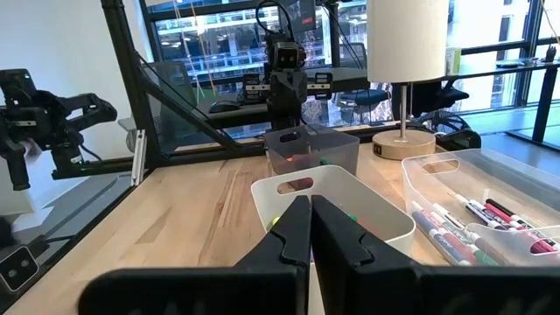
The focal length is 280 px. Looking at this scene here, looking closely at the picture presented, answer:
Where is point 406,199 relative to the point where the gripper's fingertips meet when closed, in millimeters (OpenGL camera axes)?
(176, -45, -330)

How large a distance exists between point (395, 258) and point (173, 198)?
585 millimetres

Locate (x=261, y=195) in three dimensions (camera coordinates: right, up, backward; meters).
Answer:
(-0.037, -0.055, -0.418)

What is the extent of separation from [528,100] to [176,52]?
4887 mm

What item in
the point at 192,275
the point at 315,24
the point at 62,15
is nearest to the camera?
the point at 192,275

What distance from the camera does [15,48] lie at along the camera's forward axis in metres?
2.335

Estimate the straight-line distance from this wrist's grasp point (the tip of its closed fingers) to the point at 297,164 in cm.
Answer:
40.0

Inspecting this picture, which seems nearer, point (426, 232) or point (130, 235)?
point (426, 232)

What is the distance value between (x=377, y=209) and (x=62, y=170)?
0.850 m

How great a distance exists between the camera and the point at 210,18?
13.159ft

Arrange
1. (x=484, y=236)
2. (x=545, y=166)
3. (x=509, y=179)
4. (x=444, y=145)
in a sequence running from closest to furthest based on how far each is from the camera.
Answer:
(x=484, y=236)
(x=509, y=179)
(x=444, y=145)
(x=545, y=166)

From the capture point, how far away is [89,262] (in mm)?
409

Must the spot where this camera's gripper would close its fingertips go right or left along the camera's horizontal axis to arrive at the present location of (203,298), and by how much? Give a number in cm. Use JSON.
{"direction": "left", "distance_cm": 2.1}

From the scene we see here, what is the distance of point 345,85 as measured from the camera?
3.688 ft

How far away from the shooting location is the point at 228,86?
4.276 meters

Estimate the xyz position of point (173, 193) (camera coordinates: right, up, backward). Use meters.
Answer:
(-0.239, -0.075, -0.602)

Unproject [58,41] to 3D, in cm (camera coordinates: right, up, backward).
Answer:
(-222.6, 114.1, -274.0)

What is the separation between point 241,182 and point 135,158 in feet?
0.973

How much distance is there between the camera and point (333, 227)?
0.077 meters

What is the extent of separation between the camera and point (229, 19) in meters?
4.025

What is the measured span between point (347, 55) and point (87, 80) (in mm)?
2822

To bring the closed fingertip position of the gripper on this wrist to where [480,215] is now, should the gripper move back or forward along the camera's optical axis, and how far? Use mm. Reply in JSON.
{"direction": "forward", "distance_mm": 279}

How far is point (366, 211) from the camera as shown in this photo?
1.193 feet

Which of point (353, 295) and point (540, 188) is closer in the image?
point (353, 295)

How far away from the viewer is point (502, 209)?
1.285 ft

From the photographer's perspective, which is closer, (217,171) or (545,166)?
(217,171)

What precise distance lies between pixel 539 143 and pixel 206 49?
4.175 meters
